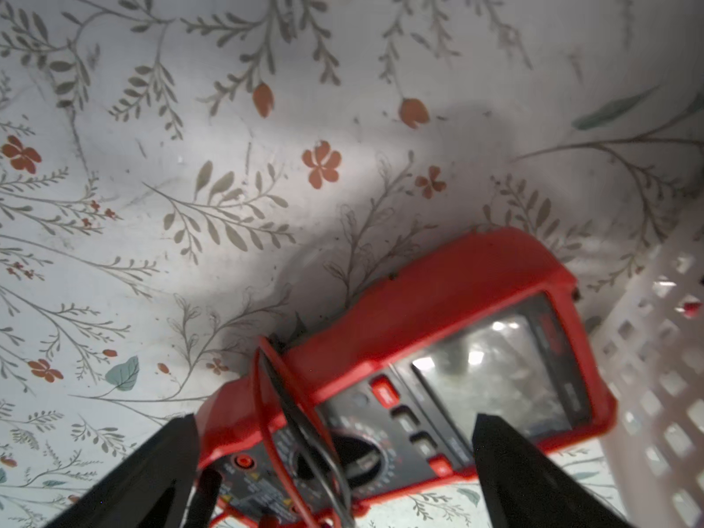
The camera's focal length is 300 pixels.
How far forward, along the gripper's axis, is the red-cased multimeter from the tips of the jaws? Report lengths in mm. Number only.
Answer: 12
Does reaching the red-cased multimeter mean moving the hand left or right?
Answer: right
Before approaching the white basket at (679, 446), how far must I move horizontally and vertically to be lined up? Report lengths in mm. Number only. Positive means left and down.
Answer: [-107, 0]
